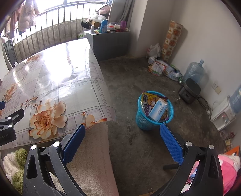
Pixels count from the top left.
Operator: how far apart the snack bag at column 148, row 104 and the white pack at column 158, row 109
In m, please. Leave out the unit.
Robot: 0.074
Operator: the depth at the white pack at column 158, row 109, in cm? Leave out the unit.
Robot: 54.2
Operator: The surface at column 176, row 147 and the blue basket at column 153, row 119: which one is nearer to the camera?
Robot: surface at column 176, row 147
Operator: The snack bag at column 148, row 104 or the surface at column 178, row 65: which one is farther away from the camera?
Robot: surface at column 178, row 65
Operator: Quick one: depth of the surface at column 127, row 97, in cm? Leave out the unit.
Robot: 85.2
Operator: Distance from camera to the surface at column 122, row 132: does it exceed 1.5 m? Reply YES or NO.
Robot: NO
